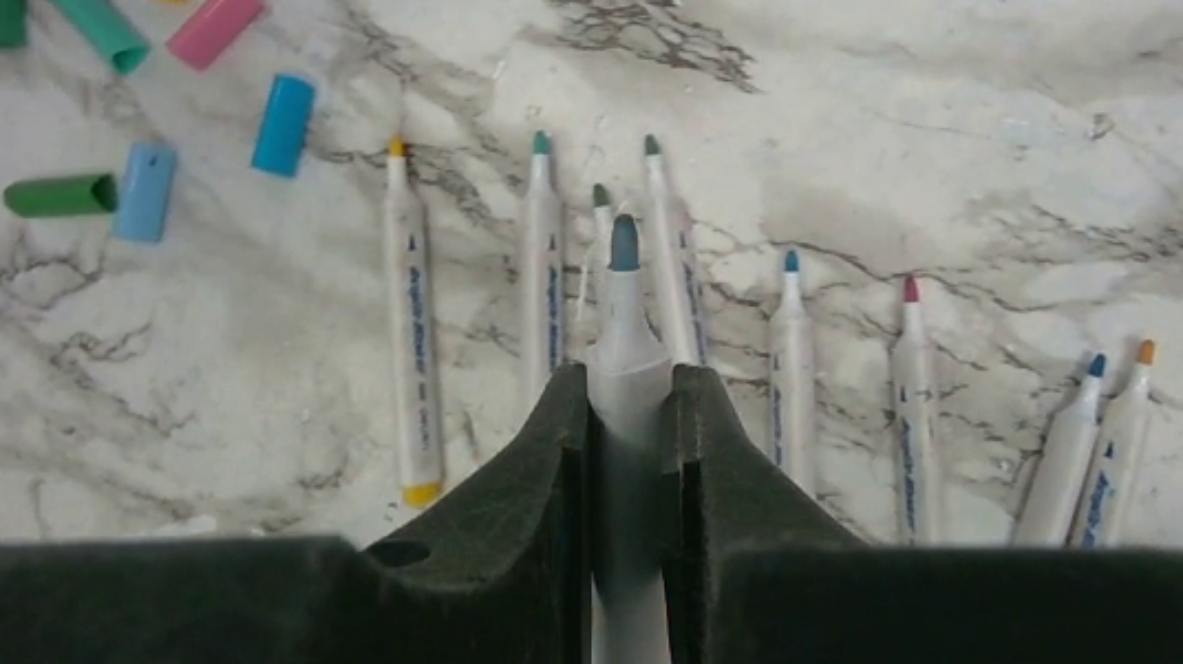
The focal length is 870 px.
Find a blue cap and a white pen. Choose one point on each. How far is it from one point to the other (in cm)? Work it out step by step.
Blue cap: at (281, 140), depth ~ 26.5 cm
White pen: at (407, 254), depth ~ 26.1 cm
Gap across the image ~ 5.3 cm
Depth gap = 26.5 - 26.1 = 0.4 cm
Straight-line distance = sqrt(gap across the image**2 + depth gap**2) = sqrt(5.3**2 + 0.4**2) = 5.3 cm
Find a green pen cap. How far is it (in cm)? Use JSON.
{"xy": [60, 195], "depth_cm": 26.9}
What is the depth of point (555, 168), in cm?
26.7
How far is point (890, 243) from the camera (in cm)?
26.0
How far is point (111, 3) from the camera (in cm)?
27.6
